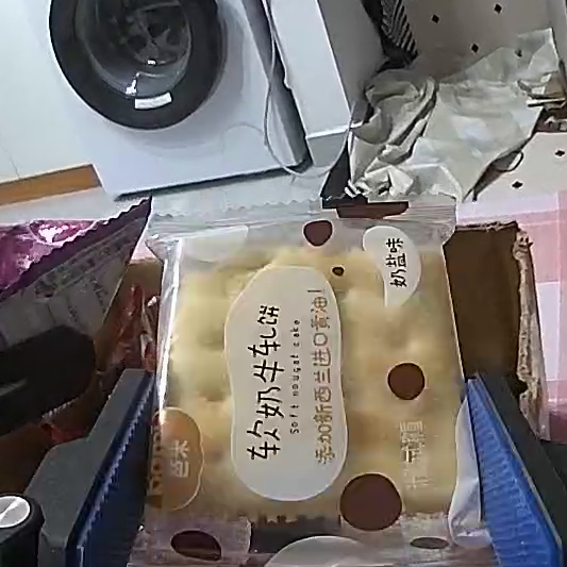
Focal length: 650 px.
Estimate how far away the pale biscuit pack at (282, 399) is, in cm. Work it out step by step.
True span ≈ 5.6 cm
Edge pixels: (159, 397), (462, 404)
Span in the image = √((462 − 159)² + (404 − 397)²) = 303 px
Distance = focal length × true span / span in the image = 650 × 5.6 / 303 = 12.0 cm
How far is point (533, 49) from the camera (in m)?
2.265
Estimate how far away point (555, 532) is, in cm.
7.4
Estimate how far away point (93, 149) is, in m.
2.305
